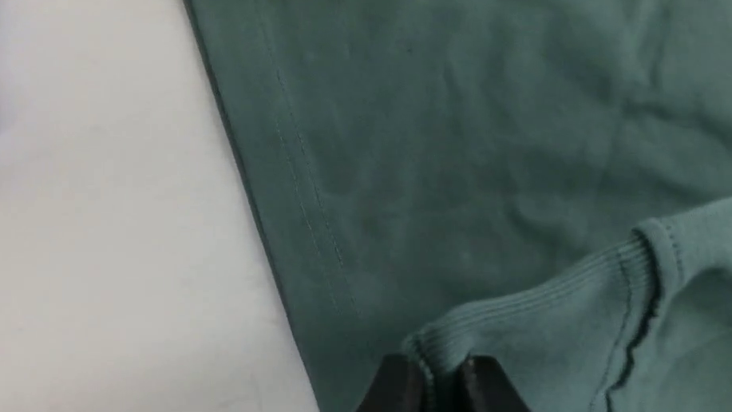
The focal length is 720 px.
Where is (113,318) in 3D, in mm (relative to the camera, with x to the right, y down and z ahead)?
(-85, 38, 251)

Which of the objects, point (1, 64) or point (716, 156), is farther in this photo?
point (1, 64)

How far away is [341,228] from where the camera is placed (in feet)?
0.80

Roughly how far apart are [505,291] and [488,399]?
13.5cm

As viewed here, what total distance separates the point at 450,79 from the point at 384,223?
2.18 inches

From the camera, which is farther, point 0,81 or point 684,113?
point 0,81

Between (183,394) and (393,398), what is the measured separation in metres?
0.16

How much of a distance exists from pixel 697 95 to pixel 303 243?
0.459 feet

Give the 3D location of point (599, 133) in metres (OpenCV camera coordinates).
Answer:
(0.078, -0.024, 0.237)

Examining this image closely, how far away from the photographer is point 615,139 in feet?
0.77

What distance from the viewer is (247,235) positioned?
24.9 centimetres

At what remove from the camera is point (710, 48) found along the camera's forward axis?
23.7 cm

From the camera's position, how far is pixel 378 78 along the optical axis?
0.829 feet

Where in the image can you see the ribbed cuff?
(548,316)

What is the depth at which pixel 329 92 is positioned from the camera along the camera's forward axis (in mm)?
253

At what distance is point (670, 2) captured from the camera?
241 mm

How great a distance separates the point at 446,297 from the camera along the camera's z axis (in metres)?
0.23
